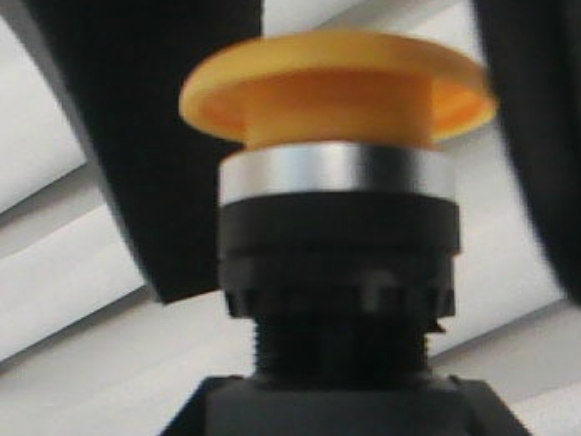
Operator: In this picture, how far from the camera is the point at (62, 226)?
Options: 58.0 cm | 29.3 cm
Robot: 58.0 cm
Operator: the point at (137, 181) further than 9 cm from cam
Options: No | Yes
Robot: Yes
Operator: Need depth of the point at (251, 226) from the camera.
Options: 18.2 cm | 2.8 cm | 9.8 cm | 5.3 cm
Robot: 9.8 cm
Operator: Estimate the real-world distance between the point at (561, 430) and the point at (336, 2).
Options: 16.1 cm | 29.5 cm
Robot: 29.5 cm
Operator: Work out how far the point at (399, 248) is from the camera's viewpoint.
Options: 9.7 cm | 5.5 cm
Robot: 9.7 cm
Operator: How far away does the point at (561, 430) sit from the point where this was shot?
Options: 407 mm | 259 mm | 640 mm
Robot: 407 mm
